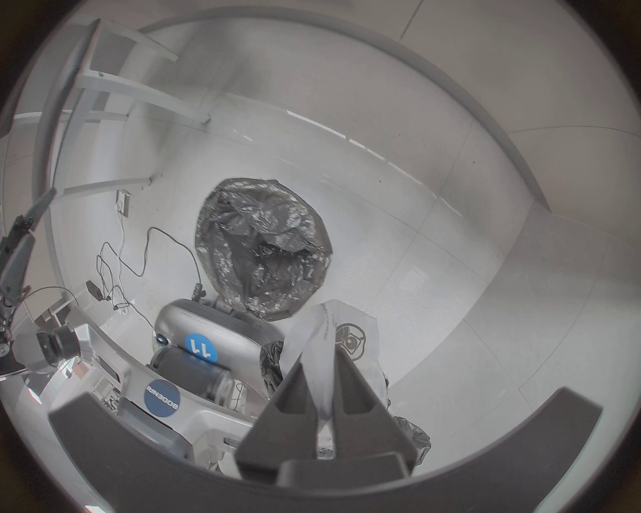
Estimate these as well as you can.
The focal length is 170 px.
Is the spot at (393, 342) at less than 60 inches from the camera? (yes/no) yes
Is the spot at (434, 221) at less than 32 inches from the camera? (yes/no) yes
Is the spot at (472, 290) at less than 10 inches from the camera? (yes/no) no
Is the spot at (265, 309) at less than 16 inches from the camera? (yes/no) yes
